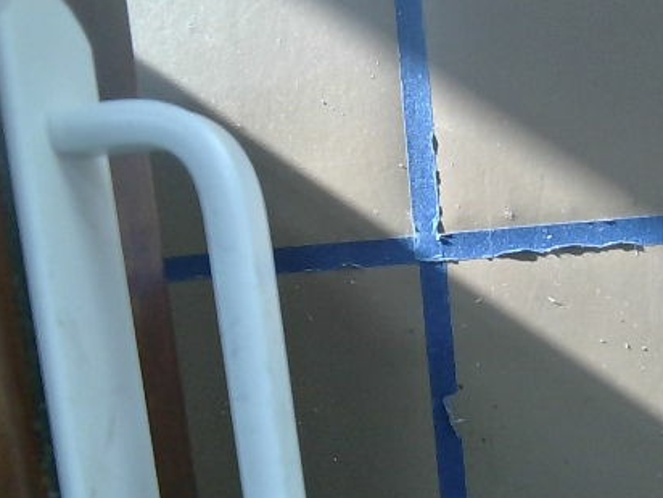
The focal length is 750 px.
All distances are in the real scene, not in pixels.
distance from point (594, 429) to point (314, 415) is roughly 10.3 cm
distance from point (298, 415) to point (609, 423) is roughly 11.4 cm
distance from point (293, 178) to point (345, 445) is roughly 10.3 cm
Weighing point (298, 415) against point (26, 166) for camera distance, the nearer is point (26, 166).
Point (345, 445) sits 28.1 cm from the camera.
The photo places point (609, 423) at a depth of 25.7 cm.
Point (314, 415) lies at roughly 28.3 cm from the camera.
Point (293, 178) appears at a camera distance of 28.2 cm.
